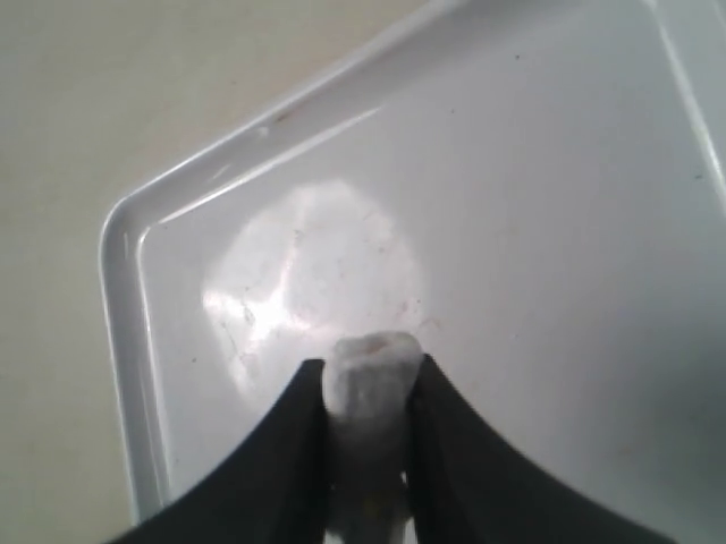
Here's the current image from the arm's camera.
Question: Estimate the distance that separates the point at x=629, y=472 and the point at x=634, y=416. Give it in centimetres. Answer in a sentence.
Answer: A straight line from the point at x=629, y=472 to the point at x=634, y=416 would be 1.5 cm long.

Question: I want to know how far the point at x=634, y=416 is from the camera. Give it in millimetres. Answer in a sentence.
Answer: The point at x=634, y=416 lies at roughly 148 mm from the camera.

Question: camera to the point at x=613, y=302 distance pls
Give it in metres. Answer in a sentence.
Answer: The z-distance from the camera to the point at x=613, y=302 is 0.152 m.

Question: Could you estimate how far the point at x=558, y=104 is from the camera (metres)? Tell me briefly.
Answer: The depth of the point at x=558, y=104 is 0.161 m.

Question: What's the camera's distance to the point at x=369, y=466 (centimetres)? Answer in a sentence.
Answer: The point at x=369, y=466 appears at a camera distance of 9.5 cm.

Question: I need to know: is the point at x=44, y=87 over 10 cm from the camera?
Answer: Yes.

